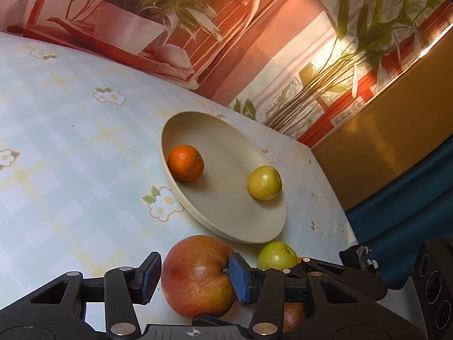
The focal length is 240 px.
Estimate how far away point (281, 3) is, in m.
0.348
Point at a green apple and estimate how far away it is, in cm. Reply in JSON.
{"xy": [278, 255], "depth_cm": 24.0}
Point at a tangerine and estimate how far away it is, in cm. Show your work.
Pixel: (185, 162)
Opposite edges: (179, 145), (191, 180)
Apparent span = √((191 - 179)² + (180 - 145)²) = 37 px
Actual span ≈ 3.8 cm
Depth = focal length · actual span / apparent span = 240 · 3.8 / 37 = 24.6 cm
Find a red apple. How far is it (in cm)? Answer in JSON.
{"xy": [195, 284], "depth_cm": 14.1}
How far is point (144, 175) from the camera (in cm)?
24.4
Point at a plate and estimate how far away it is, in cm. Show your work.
Pixel: (219, 200)
Opposite edges: (166, 123), (278, 234)
Apparent span = √((278 - 166)² + (234 - 123)²) = 158 px
Actual span ≈ 18.8 cm
Depth = focal length · actual span / apparent span = 240 · 18.8 / 158 = 28.6 cm
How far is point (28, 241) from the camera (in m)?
0.147
